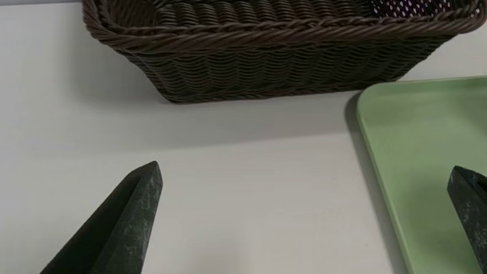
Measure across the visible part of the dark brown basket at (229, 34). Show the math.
Real span ≈ 25.9 cm
Edges: (92, 35), (454, 35)
Span in pixels = 454 − 92 = 362 px
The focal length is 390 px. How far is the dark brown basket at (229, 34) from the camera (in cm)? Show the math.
Distance = focal length × real span ÷ span in pixels = 390 × 25.9 ÷ 362 = 27.9 cm
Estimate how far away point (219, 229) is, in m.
0.29
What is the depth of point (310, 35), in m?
0.26
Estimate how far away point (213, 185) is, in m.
0.31
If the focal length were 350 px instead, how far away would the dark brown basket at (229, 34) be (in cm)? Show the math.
Distance = focal length × real span ÷ span in pixels = 350 × 25.9 ÷ 362 = 25.0 cm
